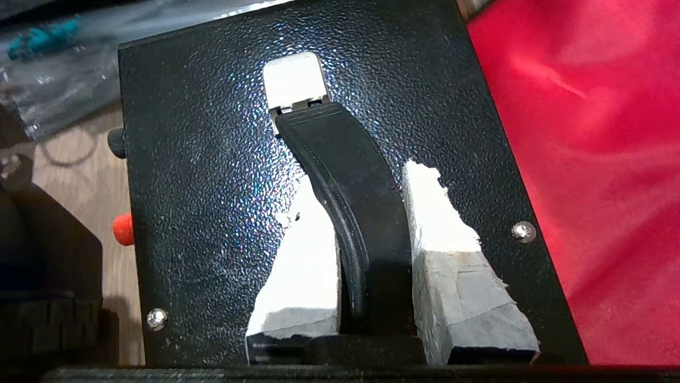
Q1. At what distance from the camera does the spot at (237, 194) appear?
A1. around 5.1 in

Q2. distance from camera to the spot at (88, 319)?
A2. around 16.3 in

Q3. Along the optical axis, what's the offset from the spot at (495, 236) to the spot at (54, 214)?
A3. around 13.5 in

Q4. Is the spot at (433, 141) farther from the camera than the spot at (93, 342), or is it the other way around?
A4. the spot at (93, 342)

